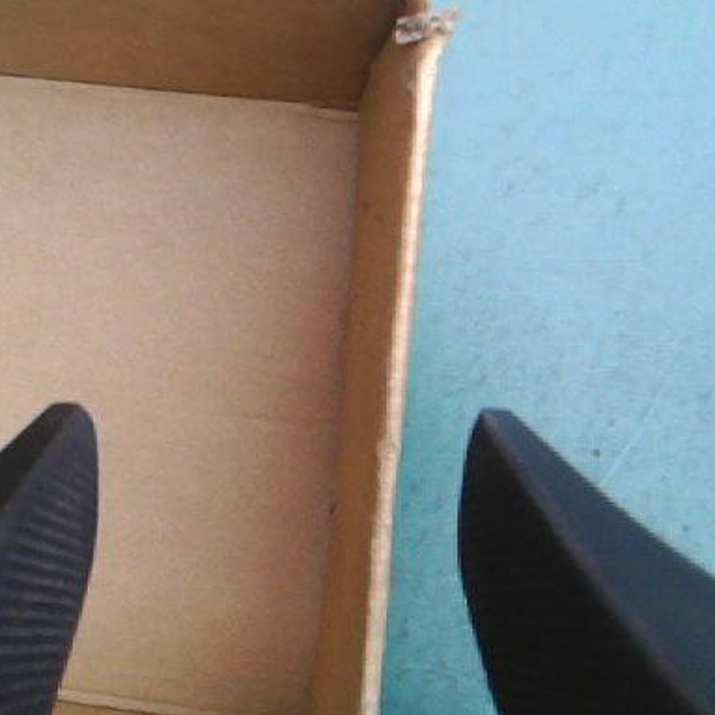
### Give the straight-line distance between the box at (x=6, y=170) and the tool tip. Roughly is fine. Write numbers in words.
one hundred eighty-two millimetres

